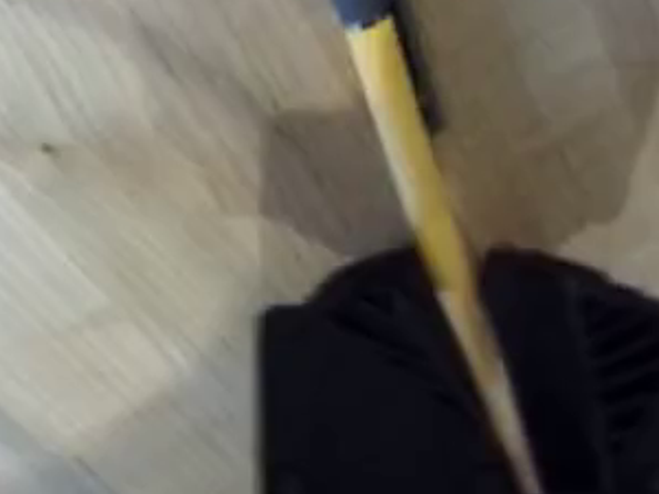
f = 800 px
Q: What distance is there between the point at x=73, y=51 and the point at x=110, y=466, in millimetres? A rough figure will do. Reply in plain English.
A: approx 137 millimeters
Q: Say the depth of the point at x=543, y=218. [millimetres] A rough figure will do. Reply in plain English.
A: 201 millimeters.
Q: How far does the point at x=14, y=38 sit from the point at x=447, y=12, in millimetres? A rough figure will do. Reply in plain English.
A: 92 millimeters or so.
Q: camera to the point at x=110, y=466 longer than camera to the point at x=442, y=5?
A: yes
